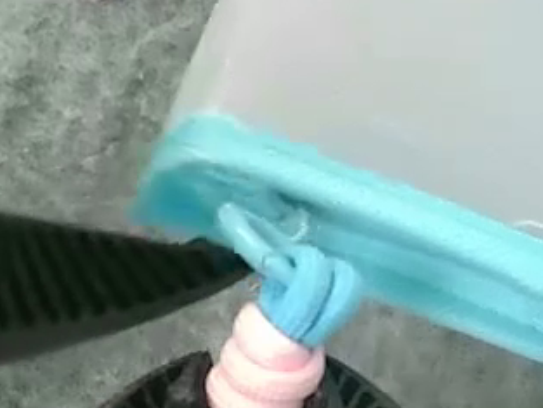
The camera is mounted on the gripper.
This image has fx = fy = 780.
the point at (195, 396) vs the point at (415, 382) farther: the point at (415, 382)
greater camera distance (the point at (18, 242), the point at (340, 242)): the point at (340, 242)
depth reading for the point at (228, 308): 25.3cm
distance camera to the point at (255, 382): 12.1cm
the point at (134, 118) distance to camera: 26.3cm
